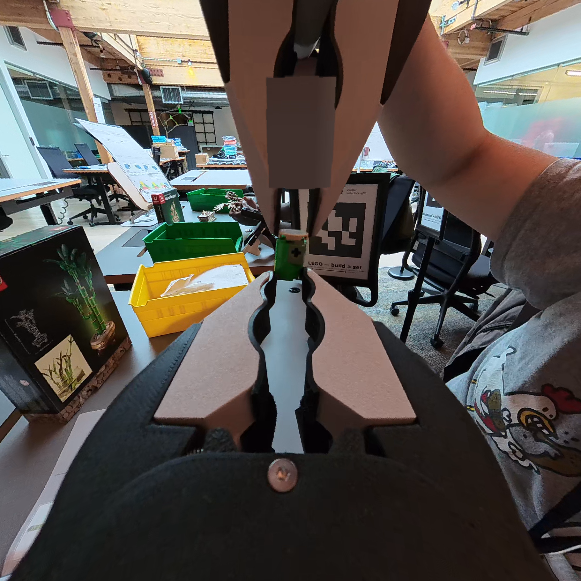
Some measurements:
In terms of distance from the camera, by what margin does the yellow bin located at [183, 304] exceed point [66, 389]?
It's 166 mm farther away.

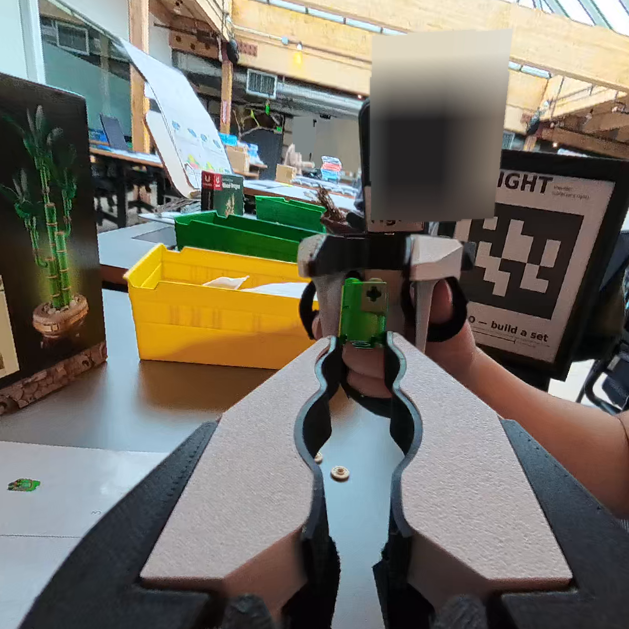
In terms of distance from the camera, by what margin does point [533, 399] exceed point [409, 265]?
It's 178 mm farther away.

